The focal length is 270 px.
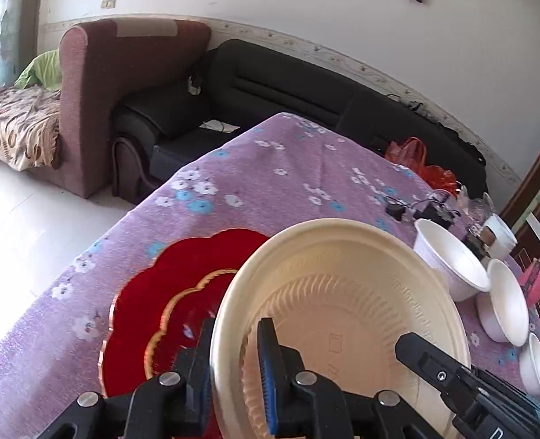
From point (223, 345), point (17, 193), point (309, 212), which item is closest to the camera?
point (223, 345)

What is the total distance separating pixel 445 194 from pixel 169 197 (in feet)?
1.47

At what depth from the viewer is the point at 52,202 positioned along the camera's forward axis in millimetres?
1130

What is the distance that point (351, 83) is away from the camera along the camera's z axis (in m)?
1.35

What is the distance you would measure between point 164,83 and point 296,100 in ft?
2.39

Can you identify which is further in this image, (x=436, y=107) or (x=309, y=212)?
(x=436, y=107)

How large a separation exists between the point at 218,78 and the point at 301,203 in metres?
1.33

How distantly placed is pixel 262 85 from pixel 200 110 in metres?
0.37

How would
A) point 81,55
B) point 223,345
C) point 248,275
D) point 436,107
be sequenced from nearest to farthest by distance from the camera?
point 223,345 < point 248,275 < point 81,55 < point 436,107

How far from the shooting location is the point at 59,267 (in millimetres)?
901

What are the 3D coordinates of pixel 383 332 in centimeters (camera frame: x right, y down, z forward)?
(7.5, 7.0, 15.3)

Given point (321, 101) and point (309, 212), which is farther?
point (321, 101)

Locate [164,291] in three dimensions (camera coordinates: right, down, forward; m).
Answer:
(-0.067, 0.045, 0.159)

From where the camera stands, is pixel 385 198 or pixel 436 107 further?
pixel 436 107

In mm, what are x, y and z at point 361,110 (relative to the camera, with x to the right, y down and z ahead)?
(504, -599, 1328)

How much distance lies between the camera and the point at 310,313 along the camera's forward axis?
0.480ft

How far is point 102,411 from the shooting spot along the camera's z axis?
51 millimetres

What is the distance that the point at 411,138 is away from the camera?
1.11 metres

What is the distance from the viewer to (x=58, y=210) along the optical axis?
1109 mm

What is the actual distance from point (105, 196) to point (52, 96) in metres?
0.96

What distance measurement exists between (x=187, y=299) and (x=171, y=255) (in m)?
0.03

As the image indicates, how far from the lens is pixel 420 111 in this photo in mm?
1376

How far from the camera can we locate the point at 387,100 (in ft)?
4.42
